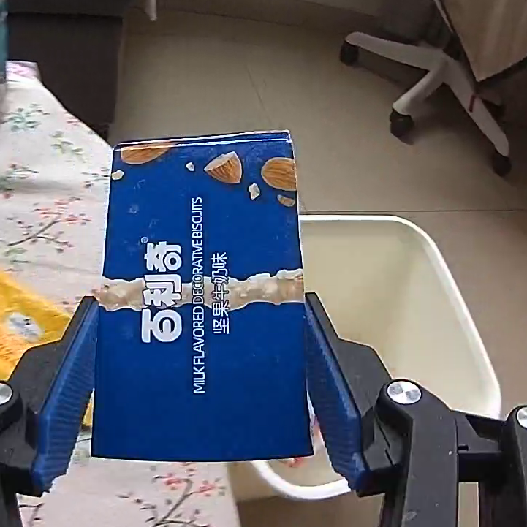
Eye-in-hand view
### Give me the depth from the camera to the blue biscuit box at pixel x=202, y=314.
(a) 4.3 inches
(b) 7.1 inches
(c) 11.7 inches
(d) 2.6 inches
a

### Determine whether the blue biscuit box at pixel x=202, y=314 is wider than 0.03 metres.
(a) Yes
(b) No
a

